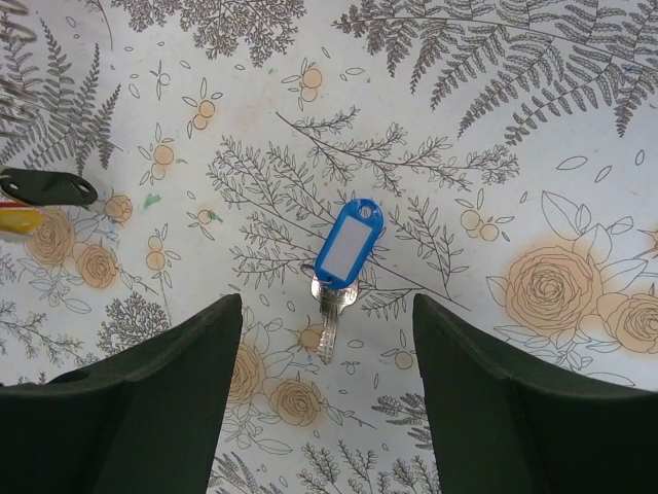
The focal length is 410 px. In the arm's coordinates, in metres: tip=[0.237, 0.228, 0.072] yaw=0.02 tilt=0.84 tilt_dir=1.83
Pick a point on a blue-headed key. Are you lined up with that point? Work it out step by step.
Blue-headed key: at (349, 246)
Spot straight below the gripper: (356, 282)
Offset right in the image ≈ -0.004 m
Offset up in the image ≈ 0.018 m
Image right, in the arm's axes = (cos(yaw), sin(yaw)) = (cos(0.02), sin(0.02)) = (1.000, 0.020)
Image up, in the arm's axes = (-sin(yaw), cos(yaw)) = (-0.020, 1.000)
Move = offset right × image right + offset up × image up = -0.004 × (1.000, 0.020) + 0.018 × (-0.020, 1.000) = (-0.004, 0.018) m
Target = tip + move = (0.237, 0.228) + (-0.004, 0.018) = (0.233, 0.246) m
Distance to move = √((-0.004)² + 0.018²) = 0.018 m
Lined up (within 0.02 m)? 0.018 < 0.02, so yes
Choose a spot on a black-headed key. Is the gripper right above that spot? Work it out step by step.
Black-headed key: at (46, 187)
Spot straight below the gripper: (356, 282)
Offset right in the image ≈ -0.151 m
Offset up in the image ≈ 0.047 m
Image right, in the arm's axes = (cos(yaw), sin(yaw)) = (cos(0.02), sin(0.02)) = (1.000, 0.020)
Image up, in the arm's axes = (-sin(yaw), cos(yaw)) = (-0.020, 1.000)
Move = offset right × image right + offset up × image up = -0.151 × (1.000, 0.020) + 0.047 × (-0.020, 1.000) = (-0.152, 0.044) m
Target = tip + move = (0.237, 0.228) + (-0.152, 0.044) = (0.085, 0.272) m
Distance to move = √((-0.152)² + 0.044²) = 0.158 m
Lined up (within 0.02 m)? 0.158 ≥ 0.02, so no
